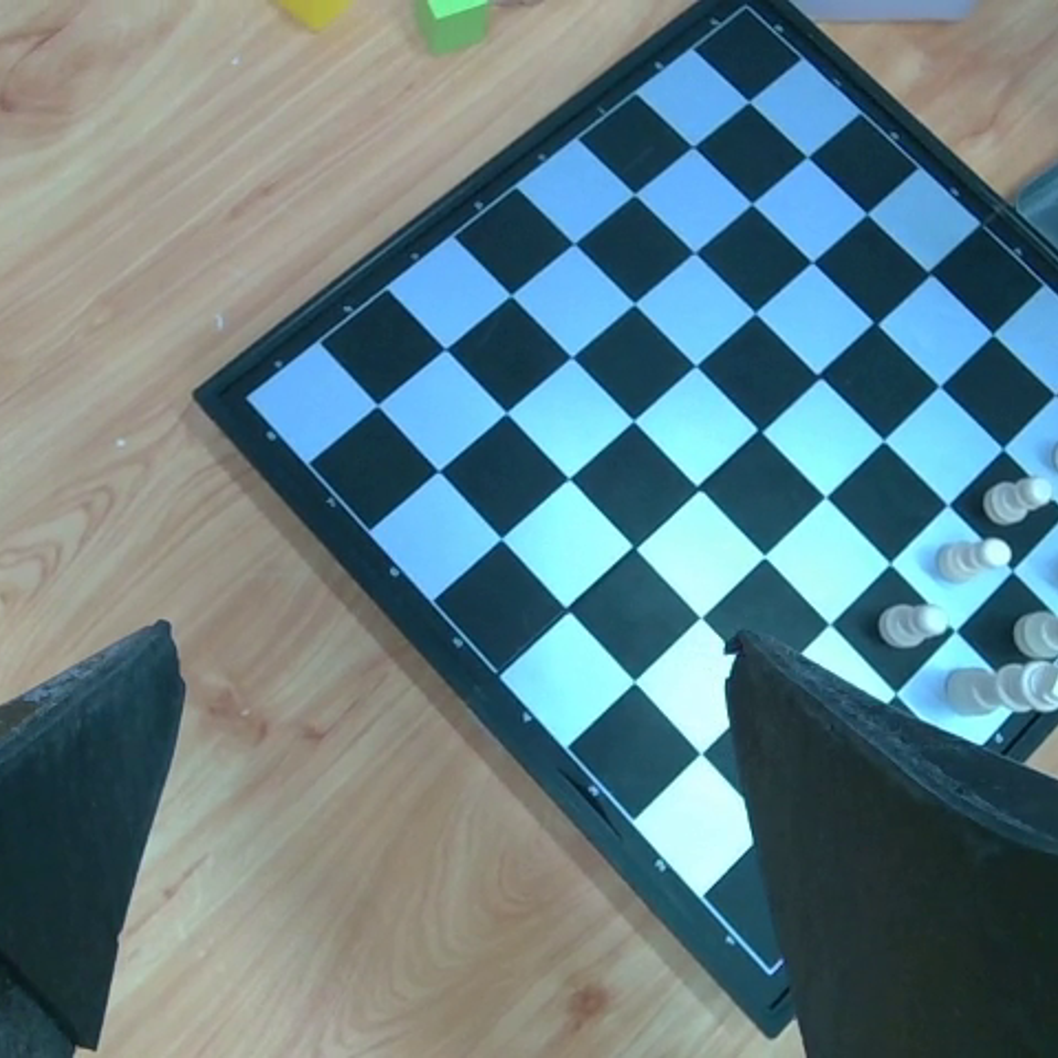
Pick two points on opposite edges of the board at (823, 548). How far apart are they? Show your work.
Real span ≈ 31.3 cm
Edge pixels: (461, 186), (1025, 750)
Span in the image = √((1025 - 461)² + (750 - 186)²) = 798 px
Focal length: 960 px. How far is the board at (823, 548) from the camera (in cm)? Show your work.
Depth = focal length × real span / span in the image = 960 × 31.3 / 798 = 37.7 cm
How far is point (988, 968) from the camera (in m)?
0.077
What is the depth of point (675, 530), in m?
0.367
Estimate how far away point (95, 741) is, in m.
0.112
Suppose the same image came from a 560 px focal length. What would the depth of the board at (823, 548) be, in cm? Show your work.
Depth = focal length × real span / span in the image = 560 × 31.3 / 798 = 22.0 cm
